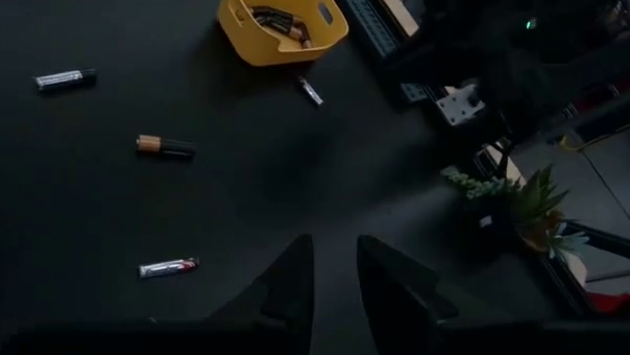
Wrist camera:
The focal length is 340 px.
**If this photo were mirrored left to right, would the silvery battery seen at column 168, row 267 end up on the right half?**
yes

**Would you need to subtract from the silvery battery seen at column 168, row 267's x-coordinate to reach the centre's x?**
no

